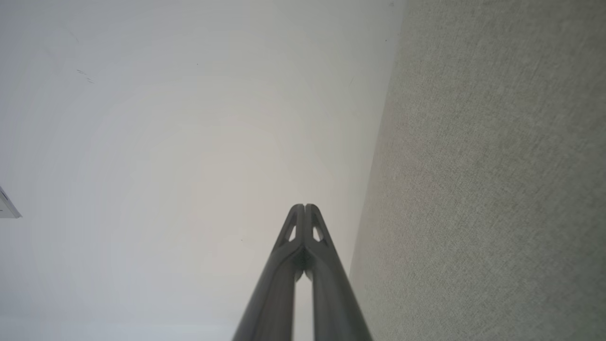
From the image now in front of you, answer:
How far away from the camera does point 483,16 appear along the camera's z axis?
155 millimetres

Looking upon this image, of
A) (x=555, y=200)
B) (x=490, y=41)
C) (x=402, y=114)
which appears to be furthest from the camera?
(x=402, y=114)

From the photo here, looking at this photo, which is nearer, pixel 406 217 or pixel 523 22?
pixel 523 22

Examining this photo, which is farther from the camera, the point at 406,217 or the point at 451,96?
the point at 406,217

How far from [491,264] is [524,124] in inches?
3.56

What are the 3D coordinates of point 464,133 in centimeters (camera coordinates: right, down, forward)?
(12.2, -2.7, 17.3)

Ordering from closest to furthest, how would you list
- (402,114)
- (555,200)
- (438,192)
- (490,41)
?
(555,200) < (490,41) < (438,192) < (402,114)

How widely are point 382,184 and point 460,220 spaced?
0.564ft

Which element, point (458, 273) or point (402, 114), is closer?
point (458, 273)

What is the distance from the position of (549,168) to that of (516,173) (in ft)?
0.061

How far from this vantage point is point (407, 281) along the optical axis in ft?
0.863

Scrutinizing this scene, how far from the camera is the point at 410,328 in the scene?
0.255 metres

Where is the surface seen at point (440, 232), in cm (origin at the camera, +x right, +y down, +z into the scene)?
(12.0, 5.6, 20.2)

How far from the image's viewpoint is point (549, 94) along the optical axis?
113 mm

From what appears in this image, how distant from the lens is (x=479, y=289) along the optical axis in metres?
0.158

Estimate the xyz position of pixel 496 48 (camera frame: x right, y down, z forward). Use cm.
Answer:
(12.5, -7.7, 14.4)

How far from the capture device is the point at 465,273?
0.171m

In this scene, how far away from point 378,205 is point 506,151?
0.236 metres

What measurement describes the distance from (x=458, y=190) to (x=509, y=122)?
0.061 metres

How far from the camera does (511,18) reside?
0.438 feet

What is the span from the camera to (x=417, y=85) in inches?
9.77

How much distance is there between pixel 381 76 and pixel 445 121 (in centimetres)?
36.9

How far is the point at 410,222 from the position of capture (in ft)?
0.836
